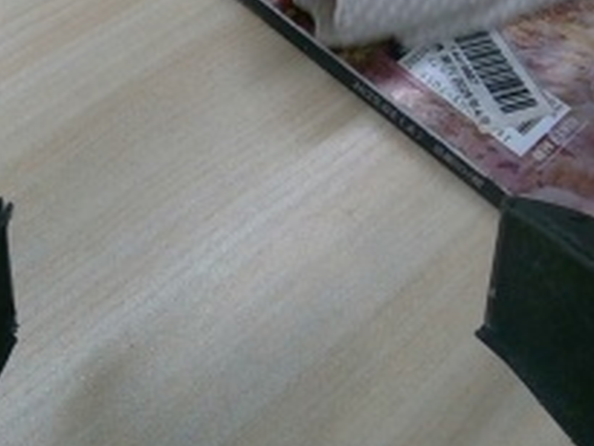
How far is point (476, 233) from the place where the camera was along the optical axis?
0.146 m

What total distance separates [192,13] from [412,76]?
0.061 meters

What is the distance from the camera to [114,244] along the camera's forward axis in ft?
0.446

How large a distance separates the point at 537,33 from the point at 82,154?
116 millimetres

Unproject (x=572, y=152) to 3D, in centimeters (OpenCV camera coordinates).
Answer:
(6.0, -1.6, 14.8)

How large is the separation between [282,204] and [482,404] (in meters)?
0.057

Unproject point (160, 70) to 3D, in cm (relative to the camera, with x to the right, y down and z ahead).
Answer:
(-3.5, -3.9, 15.7)

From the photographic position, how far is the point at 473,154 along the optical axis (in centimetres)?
14.6

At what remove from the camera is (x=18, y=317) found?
0.416ft

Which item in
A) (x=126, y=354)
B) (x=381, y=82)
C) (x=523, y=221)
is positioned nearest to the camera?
(x=523, y=221)

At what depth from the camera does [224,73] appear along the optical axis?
0.158 m

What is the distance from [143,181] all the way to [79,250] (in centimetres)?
2.2

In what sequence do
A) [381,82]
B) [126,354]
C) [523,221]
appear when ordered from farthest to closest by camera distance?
[381,82] → [126,354] → [523,221]

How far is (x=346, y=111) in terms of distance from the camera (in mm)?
156

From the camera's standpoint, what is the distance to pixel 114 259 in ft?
0.441

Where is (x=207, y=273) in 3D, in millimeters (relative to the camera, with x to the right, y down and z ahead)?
(-20, 11, 136)

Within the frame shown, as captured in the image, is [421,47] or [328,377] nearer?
[328,377]

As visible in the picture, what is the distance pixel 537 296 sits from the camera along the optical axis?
0.089 m

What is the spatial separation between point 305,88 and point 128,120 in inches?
1.77

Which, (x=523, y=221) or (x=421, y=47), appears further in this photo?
(x=421, y=47)

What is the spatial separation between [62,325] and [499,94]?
0.112 m

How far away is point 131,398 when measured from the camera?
0.404 feet

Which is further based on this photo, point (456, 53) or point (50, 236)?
point (456, 53)
